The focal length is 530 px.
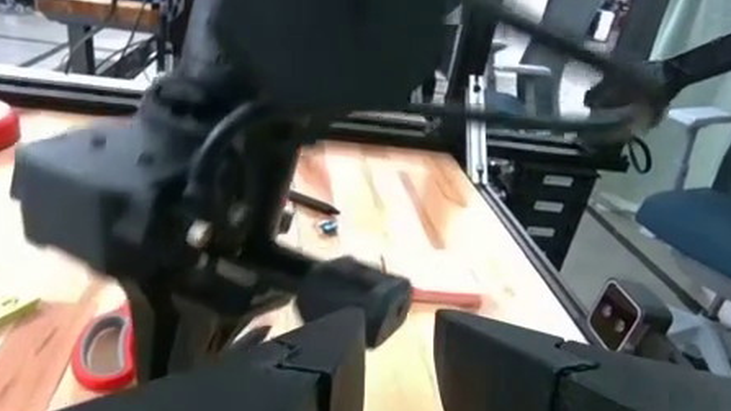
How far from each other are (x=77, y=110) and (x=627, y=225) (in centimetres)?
256.5

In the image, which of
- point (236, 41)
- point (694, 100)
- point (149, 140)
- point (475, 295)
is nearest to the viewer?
point (236, 41)

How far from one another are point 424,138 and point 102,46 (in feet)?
4.620

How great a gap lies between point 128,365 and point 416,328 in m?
0.194

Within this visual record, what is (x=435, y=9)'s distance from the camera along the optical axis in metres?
0.136

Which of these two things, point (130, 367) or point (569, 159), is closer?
point (130, 367)

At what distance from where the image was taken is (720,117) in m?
1.596

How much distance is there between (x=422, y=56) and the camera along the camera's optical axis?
0.466ft

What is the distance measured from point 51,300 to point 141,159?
23.3cm

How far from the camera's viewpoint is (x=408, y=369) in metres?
0.342

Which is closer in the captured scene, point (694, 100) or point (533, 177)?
point (533, 177)

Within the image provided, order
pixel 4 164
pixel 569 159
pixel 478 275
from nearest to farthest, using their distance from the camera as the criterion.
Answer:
pixel 478 275, pixel 4 164, pixel 569 159

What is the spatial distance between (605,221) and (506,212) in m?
2.306

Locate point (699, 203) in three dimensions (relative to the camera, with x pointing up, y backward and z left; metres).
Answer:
(0.003, -1.647, -1.034)

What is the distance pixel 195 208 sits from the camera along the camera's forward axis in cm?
17.0

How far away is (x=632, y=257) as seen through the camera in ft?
7.757

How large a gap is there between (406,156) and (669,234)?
118.6 centimetres

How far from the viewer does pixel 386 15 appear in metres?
0.141

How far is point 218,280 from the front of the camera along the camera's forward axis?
188 mm

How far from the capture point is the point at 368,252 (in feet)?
1.546

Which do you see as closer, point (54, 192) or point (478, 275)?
point (54, 192)

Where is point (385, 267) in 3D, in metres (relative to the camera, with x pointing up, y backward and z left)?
(-0.053, -0.443, -0.016)

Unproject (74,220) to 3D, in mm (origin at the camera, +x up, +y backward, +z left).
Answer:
(-5, -167, 93)
